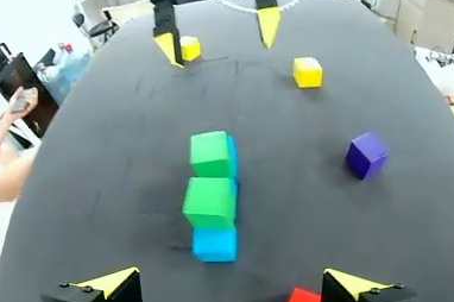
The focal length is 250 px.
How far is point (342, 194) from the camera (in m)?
0.23
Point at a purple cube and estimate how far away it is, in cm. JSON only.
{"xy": [367, 152], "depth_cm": 21.1}
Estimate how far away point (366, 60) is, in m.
0.34
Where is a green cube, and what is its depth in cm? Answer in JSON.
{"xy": [209, 200], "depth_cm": 17.7}
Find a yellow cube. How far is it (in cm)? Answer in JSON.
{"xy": [307, 69], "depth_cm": 28.9}
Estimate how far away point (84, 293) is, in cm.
6.7
